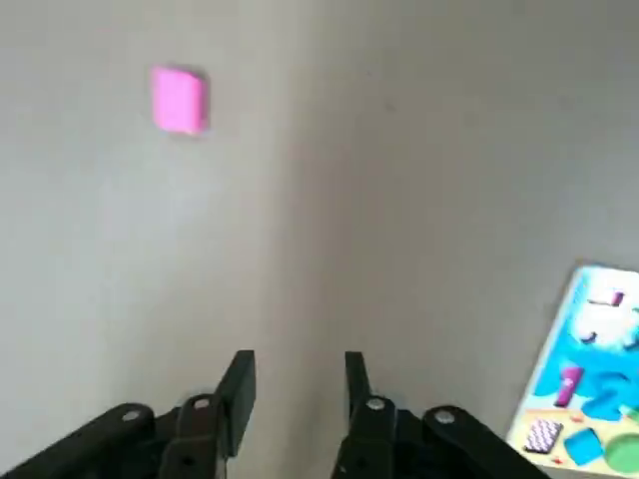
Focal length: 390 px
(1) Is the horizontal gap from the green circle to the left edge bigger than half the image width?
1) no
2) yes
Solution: 2
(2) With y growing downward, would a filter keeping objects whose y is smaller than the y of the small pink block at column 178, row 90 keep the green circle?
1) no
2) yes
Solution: 1
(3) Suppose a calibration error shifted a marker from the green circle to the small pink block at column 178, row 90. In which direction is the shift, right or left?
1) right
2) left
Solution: 2
